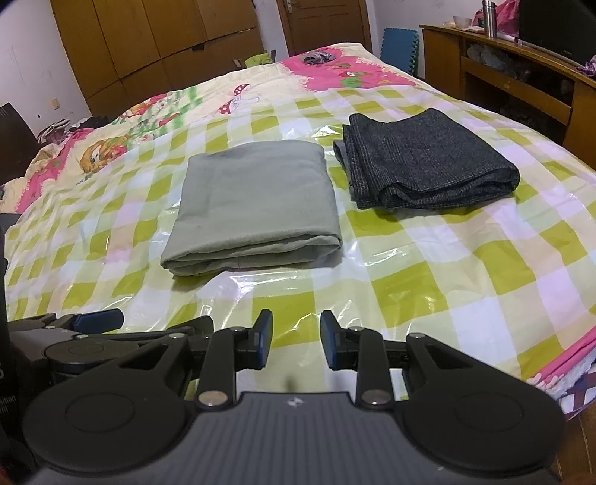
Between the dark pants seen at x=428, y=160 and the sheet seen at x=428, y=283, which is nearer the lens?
The sheet.
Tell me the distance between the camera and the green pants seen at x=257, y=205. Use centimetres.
31.5 centimeters.
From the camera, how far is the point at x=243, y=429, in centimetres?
4.6 centimeters.
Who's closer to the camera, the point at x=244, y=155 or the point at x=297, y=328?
The point at x=297, y=328.
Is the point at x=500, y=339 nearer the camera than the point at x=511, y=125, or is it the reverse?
The point at x=500, y=339.
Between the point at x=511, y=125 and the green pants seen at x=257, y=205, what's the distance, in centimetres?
50.7 centimeters.
